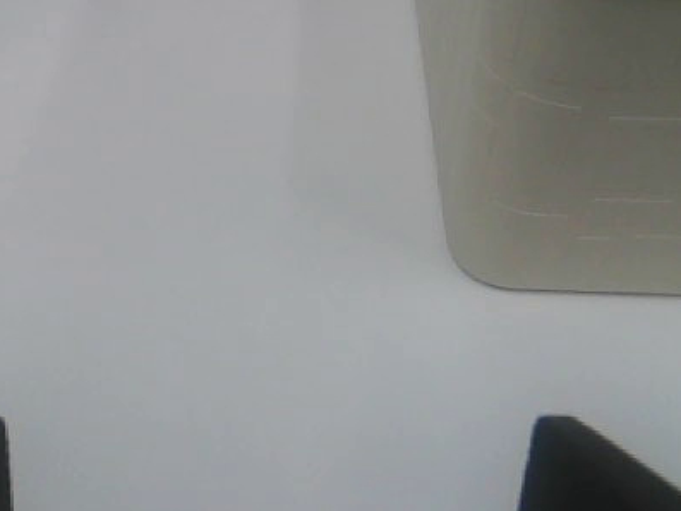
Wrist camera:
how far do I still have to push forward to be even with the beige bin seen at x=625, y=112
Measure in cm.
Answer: 23.5
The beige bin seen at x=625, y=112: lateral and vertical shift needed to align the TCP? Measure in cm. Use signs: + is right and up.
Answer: 14.7, 0.3
